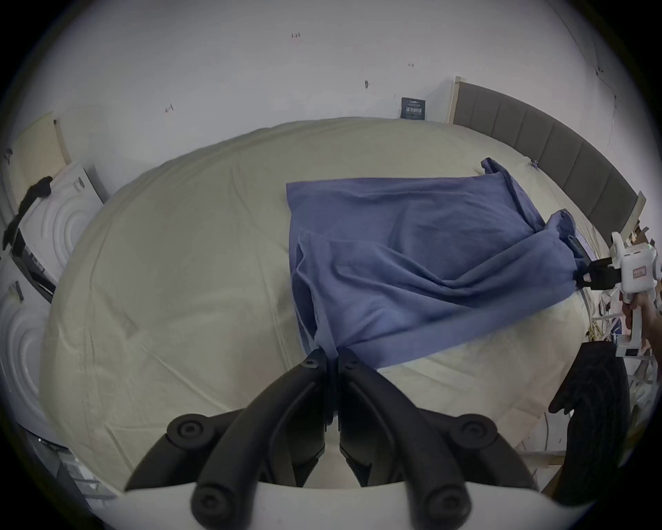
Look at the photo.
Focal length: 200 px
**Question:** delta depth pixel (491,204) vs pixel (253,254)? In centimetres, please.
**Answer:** Pixel (491,204) sits 4.6 cm further back.

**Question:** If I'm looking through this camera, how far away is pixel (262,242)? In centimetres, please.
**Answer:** 24.5 cm.

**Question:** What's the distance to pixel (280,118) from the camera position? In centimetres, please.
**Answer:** Its depth is about 75.4 cm.

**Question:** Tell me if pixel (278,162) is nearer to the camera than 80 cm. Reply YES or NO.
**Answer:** YES

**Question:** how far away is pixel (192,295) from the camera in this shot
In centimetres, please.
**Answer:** Roughly 19.8 cm from the viewpoint.

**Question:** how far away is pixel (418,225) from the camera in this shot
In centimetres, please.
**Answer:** Around 24.0 cm.

